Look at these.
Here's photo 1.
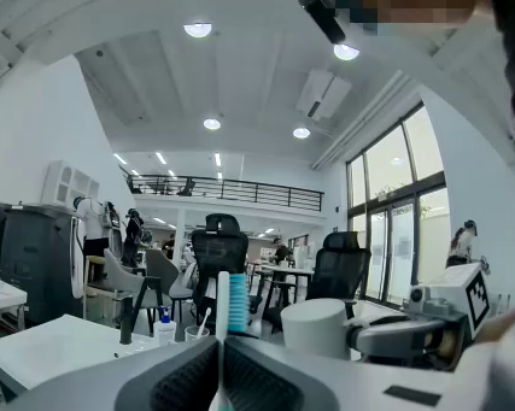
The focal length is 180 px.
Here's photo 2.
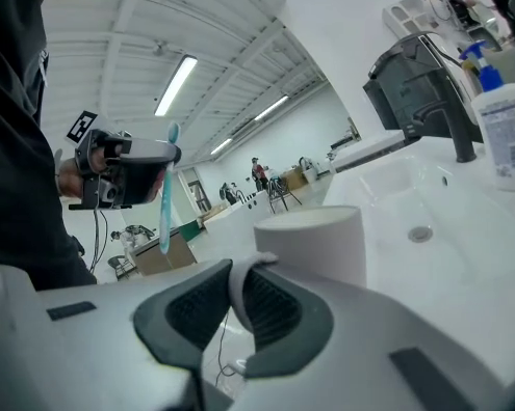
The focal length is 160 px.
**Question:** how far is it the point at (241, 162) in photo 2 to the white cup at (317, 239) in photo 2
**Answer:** Around 513 centimeters, point to point.

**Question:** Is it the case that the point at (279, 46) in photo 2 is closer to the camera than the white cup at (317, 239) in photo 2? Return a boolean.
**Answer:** false

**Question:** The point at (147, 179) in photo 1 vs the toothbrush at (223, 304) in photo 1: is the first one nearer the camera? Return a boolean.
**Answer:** false

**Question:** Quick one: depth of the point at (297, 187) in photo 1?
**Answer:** Roughly 640 centimeters from the viewpoint.

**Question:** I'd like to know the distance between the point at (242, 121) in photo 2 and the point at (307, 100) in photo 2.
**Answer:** Approximately 195 centimeters.

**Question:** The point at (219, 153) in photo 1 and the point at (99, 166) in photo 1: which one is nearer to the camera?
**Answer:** Should be the point at (99, 166) in photo 1.

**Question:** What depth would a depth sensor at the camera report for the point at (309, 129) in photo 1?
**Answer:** That's 566 centimeters.

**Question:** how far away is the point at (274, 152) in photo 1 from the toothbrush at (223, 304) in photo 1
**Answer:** roughly 627 centimeters

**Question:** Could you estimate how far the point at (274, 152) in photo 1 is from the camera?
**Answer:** About 608 centimeters.

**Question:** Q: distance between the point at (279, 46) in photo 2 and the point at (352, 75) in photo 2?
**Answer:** About 182 centimeters.

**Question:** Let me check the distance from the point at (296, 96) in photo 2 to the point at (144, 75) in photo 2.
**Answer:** About 383 centimeters, straight-line.

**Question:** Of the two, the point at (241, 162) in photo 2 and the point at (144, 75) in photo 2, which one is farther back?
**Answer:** The point at (241, 162) in photo 2 is farther.

